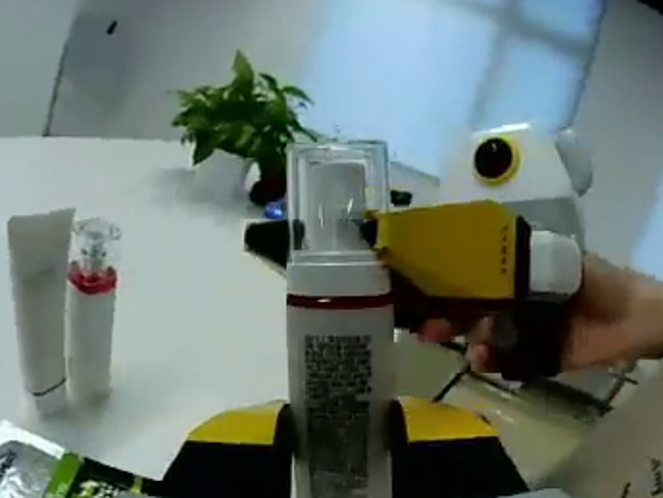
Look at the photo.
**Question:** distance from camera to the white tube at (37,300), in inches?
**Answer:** 9.2

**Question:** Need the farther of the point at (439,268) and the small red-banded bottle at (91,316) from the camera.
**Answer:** small red-banded bottle at (91,316)

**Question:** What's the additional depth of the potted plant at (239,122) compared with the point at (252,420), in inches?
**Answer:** 33.6

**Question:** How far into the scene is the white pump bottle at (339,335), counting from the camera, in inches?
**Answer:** 3.8

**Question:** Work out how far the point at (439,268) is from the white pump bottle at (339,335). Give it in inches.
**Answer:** 1.1

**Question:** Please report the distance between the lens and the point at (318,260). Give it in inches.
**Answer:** 3.7

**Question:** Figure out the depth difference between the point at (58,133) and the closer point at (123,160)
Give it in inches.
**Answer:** 71.3

